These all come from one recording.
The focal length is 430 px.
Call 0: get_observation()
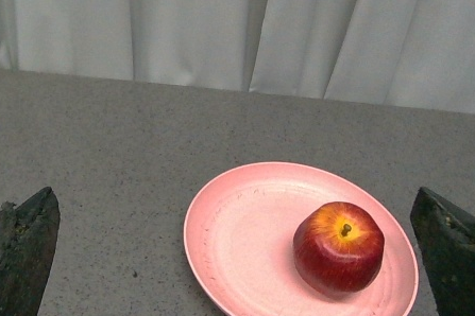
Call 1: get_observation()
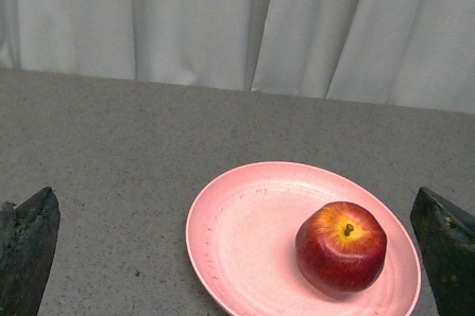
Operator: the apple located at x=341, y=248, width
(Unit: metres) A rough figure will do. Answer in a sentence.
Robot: The apple located at x=341, y=248 has a width of 0.08m.
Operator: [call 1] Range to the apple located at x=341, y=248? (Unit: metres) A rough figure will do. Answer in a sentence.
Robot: The camera sees the apple located at x=341, y=248 at a depth of 0.36m.
